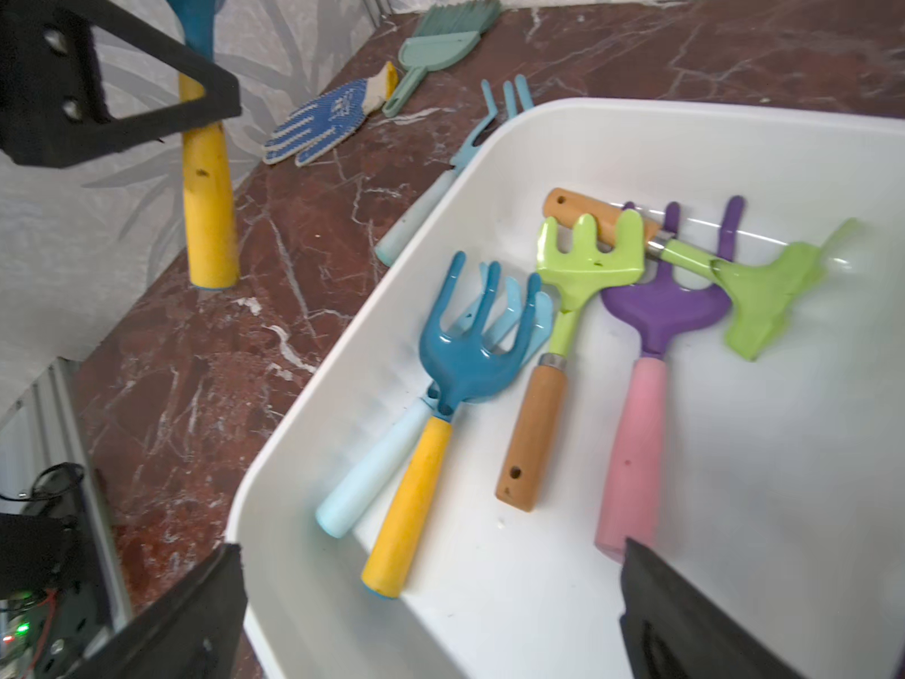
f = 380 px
For the next grasp on the wooden handle seen at (x=543, y=399), shift left or shift right? Return JSON.
=> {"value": "right"}
Advance the TCP 20 centimetres along its approach direction: would it remain short of the wooden handle seen at (x=543, y=399)? Return JSON.
=> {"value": false}
